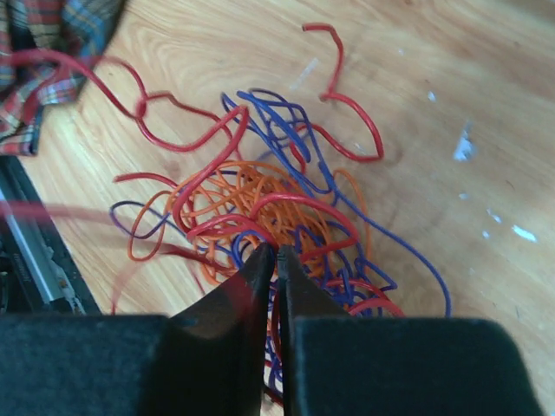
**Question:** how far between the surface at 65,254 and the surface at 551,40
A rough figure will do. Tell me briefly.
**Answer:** Looks like 34cm.

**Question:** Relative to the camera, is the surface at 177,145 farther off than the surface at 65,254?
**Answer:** no

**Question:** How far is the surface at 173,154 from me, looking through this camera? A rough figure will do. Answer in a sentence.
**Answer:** Its depth is about 25cm.

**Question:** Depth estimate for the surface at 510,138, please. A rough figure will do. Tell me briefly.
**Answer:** Estimated at 15cm.

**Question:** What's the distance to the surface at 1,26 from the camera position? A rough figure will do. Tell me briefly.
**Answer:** Somewhere near 28cm.

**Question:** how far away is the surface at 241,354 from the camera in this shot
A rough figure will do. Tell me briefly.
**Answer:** Roughly 6cm.

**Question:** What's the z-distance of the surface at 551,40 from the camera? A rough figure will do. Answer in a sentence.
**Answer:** The surface at 551,40 sits about 14cm away.

